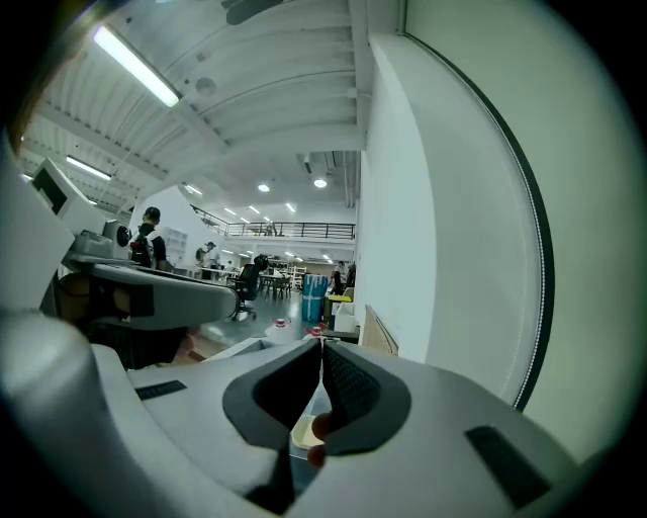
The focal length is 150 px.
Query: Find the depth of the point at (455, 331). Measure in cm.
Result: It's about 12.7 centimeters away.
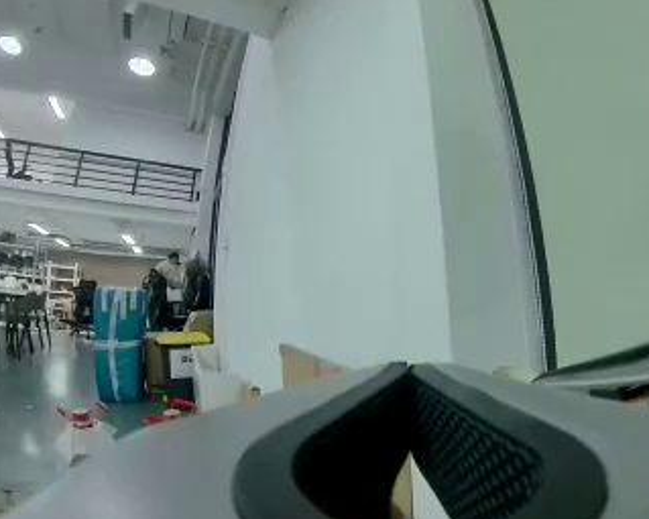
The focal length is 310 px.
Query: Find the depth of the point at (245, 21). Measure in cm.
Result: It's about 158.2 centimeters away.
